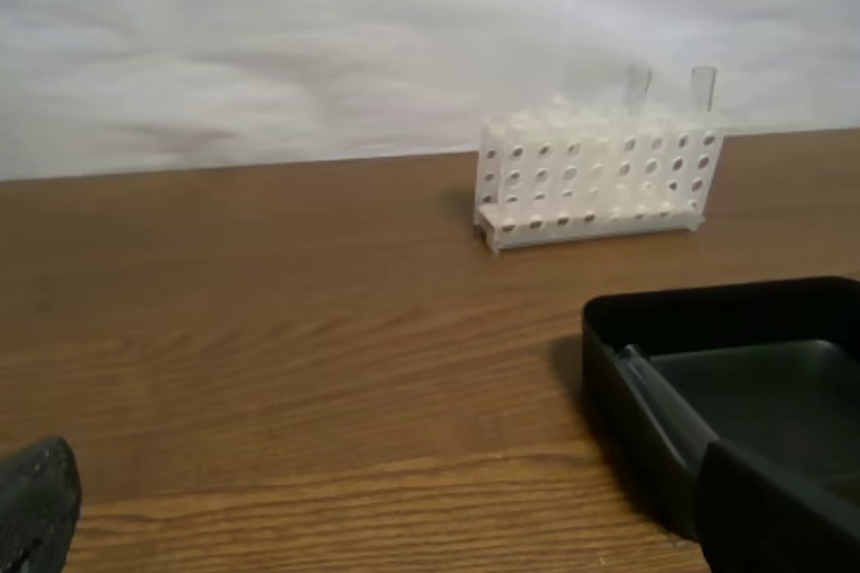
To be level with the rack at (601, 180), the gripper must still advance 0.380 m.
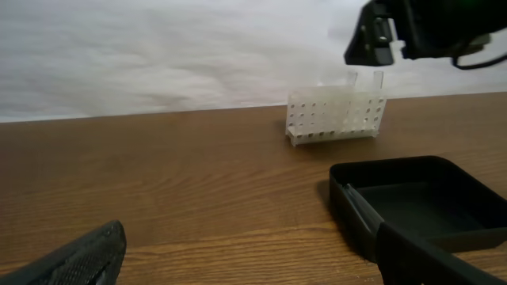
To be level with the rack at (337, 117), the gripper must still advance 0.380 m.
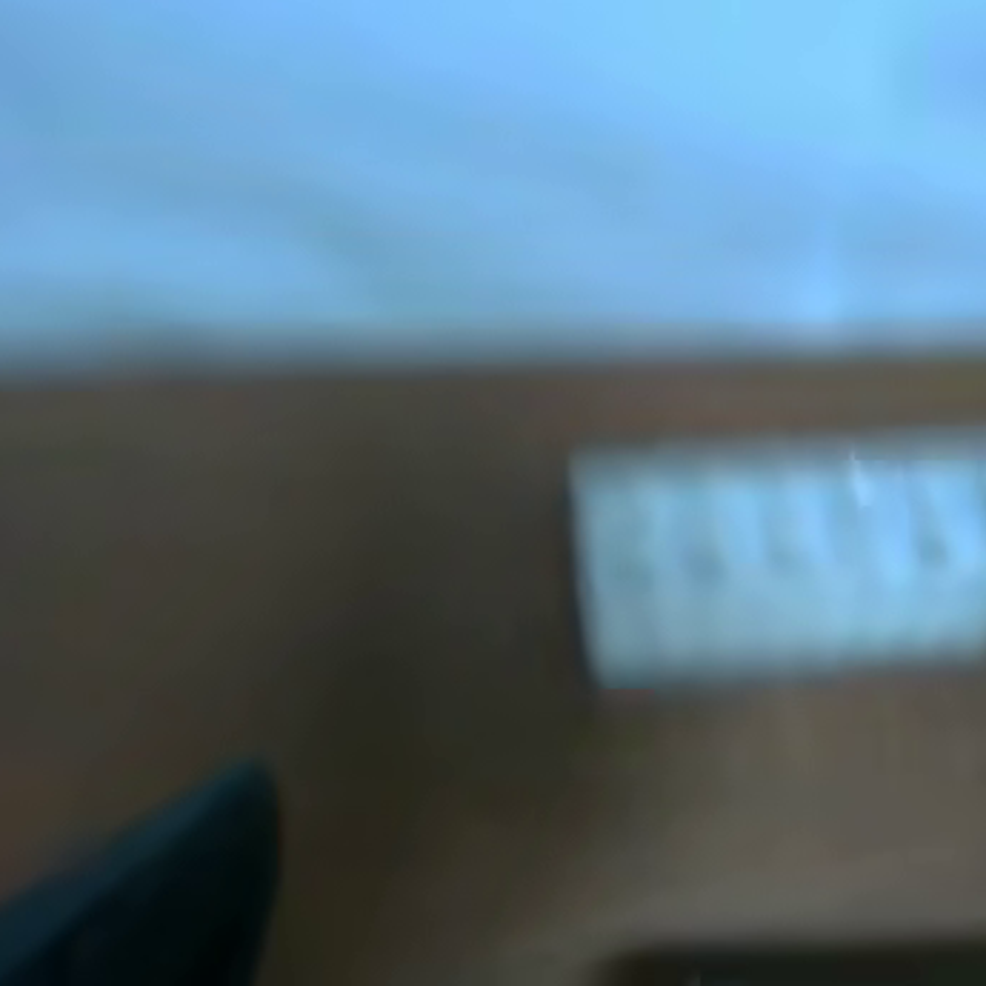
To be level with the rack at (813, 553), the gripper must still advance 0.251 m.
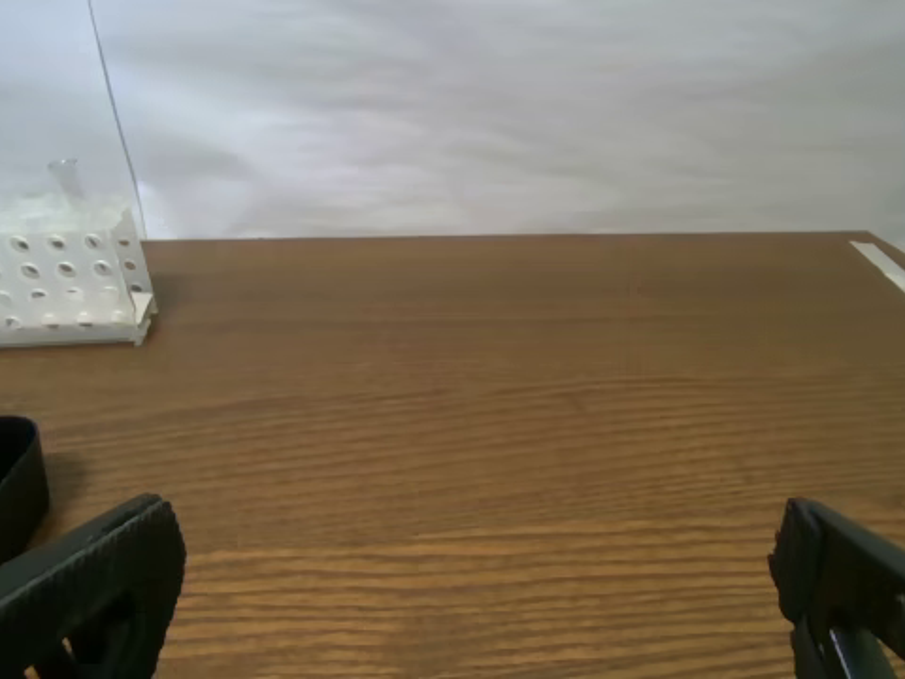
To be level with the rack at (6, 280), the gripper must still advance 0.294 m.
